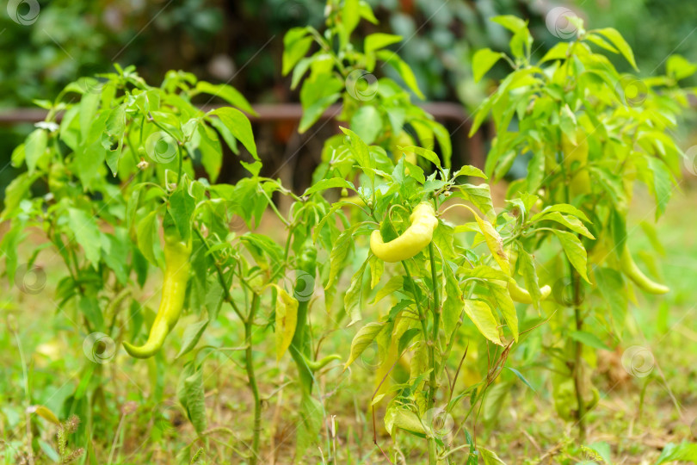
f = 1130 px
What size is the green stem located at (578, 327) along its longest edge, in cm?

About 40.5 cm

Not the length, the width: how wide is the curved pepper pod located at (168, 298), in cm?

About 2.6 cm

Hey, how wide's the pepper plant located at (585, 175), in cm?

About 24.6 cm

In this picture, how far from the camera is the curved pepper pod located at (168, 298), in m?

About 1.297 m

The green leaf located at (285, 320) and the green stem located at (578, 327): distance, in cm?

About 43.8 cm

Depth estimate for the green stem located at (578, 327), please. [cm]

About 148.6 cm

